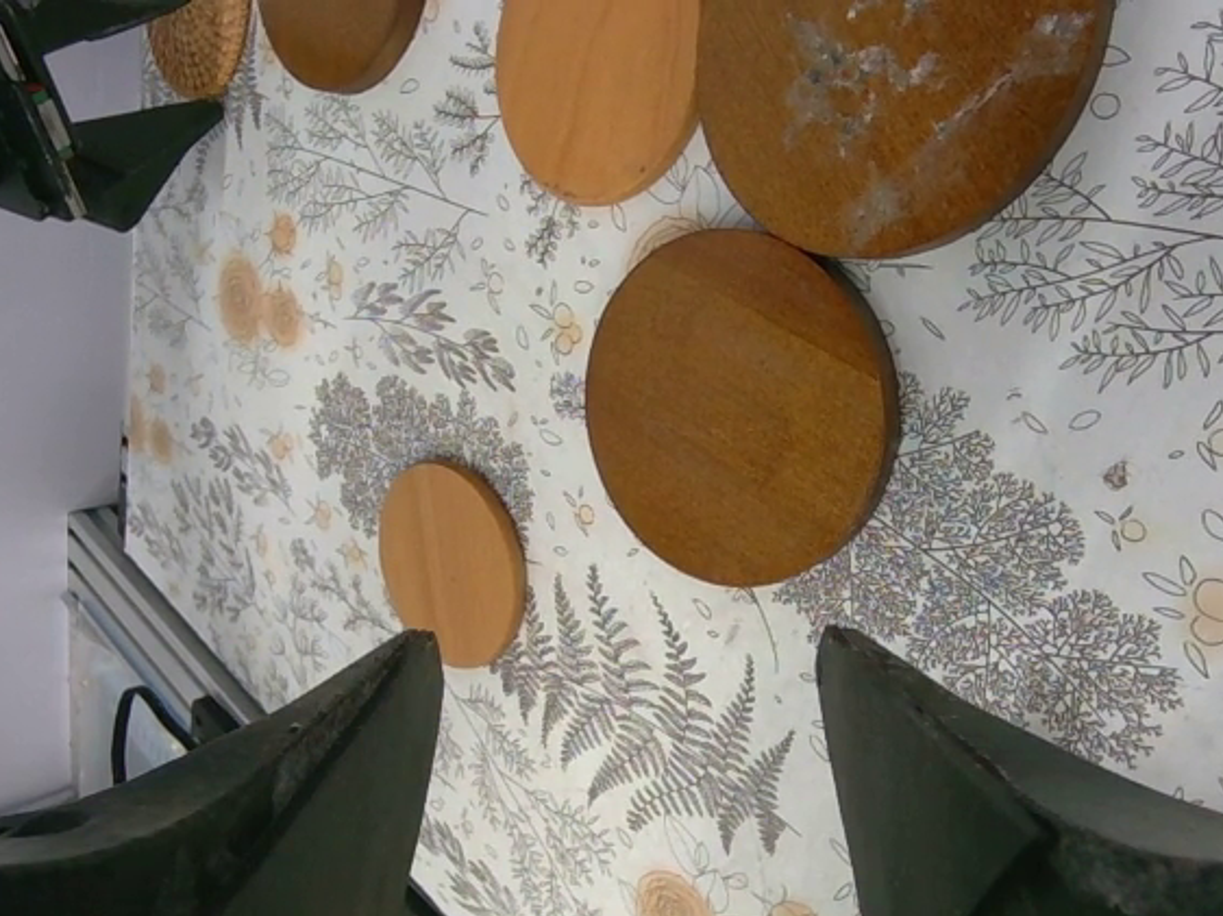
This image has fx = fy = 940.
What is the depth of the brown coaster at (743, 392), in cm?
28.1
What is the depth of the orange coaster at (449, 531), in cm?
41.3
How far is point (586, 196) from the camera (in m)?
0.311
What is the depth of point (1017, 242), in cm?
23.5
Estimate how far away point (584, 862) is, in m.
0.390
